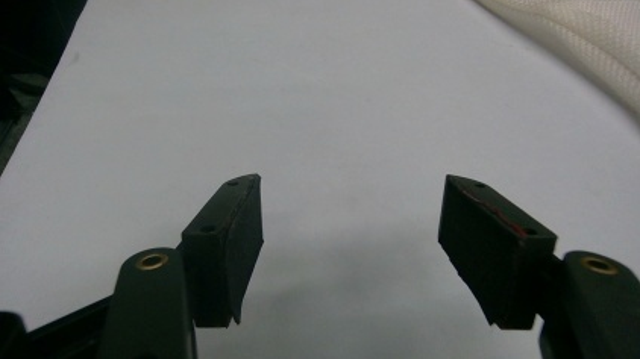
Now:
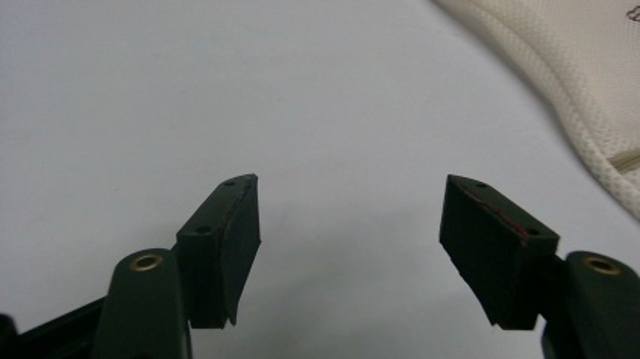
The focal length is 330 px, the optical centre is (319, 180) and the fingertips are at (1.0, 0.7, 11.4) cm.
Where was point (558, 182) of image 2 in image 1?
out of view
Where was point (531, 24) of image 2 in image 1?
[612, 35]
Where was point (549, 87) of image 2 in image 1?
[636, 94]
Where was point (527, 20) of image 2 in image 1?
[606, 31]
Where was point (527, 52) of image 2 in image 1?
[608, 62]
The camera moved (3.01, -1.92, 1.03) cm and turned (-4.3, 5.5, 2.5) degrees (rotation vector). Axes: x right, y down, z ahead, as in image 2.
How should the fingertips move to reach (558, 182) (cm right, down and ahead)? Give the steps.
Same point in image 1: out of view, so can't triangulate
Depth by eye ≈ 17.8 cm
Right of the camera = (x − centre x) × depth / focal length = (558 − 319) × 17.8 / 330 = 12.9 cm
Down from the camera = (y − centre y) × depth / focal length = (182 − 180) × 17.8 / 330 = 0.1 cm
Offset = (right, down, depth) − fingertips = (12.9, 0.1, 17.8) − (1.0, 0.7, 11.4) = (11.9, -0.6, 6.4) cm
Would closing now pinch that exact spot? no
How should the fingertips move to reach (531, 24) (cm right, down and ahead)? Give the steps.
Same point in image 1: (612, 35)
Lens distortion: small
Without the rotation = (612, 35) rotated by (4.3, -5.5, -2.5) degrees = (562, 5)
Disparity in x = 562 − 531 = 31 px
Pixels from centre = 562 − 319 = 243 px
Depth = (focal length × move right − pixels from centre × move ahead) / disparity = (330 × 3.01 − 243 × 1.03) / 31 = (993.3 − 250.29) / 31 = 743.01 / 31 = 24.0 cm
Right of the camera ≈ 15.6 cm
Down from the camera ≈ -11.5 cm
Offset = (right, down, depth) − fingertips = (15.6, -11.5, 24.0) − (1.0, 0.7, 11.4) = (14.6, -12.2, 12.6) cm
Would closing now pinch that exact spot? no
